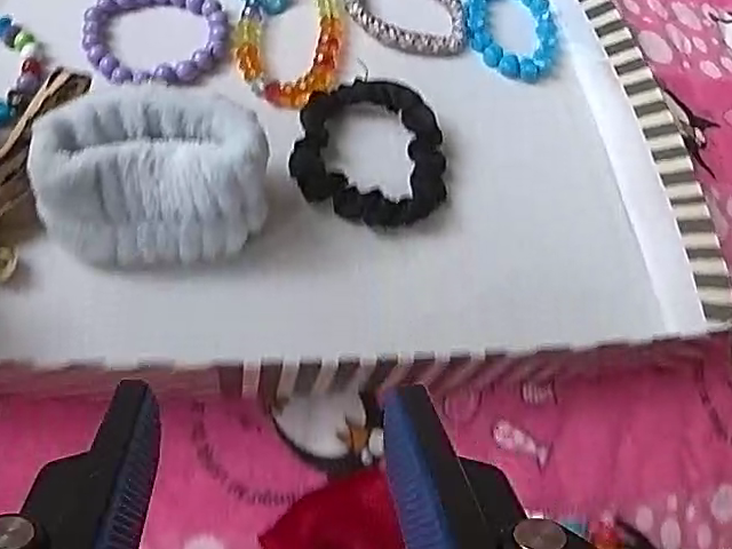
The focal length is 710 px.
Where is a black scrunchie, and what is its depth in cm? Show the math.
Position in the image: (356, 205)
Opposite edges: (291, 154), (444, 154)
Size in pixels = 444 − 291 = 153 px
True size ≈ 6.0 cm
Distance = focal length × true size / size in pixels = 710 × 6.0 / 153 = 27.8 cm
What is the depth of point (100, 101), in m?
0.227
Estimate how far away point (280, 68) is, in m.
0.302
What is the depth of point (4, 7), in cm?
31.5
